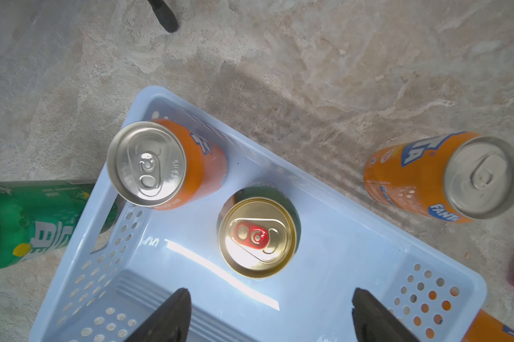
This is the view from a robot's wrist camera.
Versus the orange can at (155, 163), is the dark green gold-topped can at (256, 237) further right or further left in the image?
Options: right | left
right
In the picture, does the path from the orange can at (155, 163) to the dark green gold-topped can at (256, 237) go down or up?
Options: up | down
down
